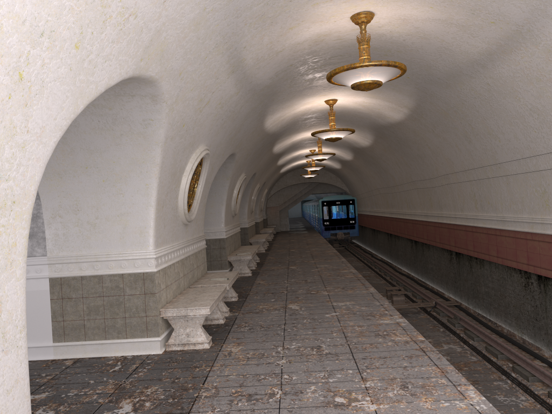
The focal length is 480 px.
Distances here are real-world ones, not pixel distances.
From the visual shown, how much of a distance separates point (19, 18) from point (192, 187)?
198 inches

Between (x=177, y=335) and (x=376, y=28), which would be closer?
(x=177, y=335)

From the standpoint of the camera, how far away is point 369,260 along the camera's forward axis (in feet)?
68.7

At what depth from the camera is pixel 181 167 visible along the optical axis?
651cm

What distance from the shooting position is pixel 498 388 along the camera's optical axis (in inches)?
269

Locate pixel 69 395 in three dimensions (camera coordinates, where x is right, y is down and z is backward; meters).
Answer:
(-1.95, 1.77, -4.50)

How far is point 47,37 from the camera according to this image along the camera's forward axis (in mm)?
2602

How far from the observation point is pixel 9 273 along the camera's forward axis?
2782 mm

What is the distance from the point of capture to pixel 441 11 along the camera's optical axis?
5.77 meters

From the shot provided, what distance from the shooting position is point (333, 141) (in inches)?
429

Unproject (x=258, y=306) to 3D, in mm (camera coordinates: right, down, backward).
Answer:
(-293, 1672, -7994)

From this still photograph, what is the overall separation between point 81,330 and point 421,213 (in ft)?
36.5

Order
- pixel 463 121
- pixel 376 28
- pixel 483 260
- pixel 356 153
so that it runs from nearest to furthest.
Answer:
pixel 376 28
pixel 463 121
pixel 483 260
pixel 356 153

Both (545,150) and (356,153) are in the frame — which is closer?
(545,150)

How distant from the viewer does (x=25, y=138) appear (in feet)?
9.06

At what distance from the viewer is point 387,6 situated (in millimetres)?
5808

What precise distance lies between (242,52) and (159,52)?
1870mm

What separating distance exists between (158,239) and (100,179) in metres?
0.98

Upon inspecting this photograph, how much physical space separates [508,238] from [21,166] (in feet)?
27.3

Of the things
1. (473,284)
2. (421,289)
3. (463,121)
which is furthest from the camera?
(421,289)

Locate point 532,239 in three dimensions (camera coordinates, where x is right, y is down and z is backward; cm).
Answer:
(422, 54, -786)

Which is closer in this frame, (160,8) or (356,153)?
(160,8)

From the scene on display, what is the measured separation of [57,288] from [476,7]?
5879 mm
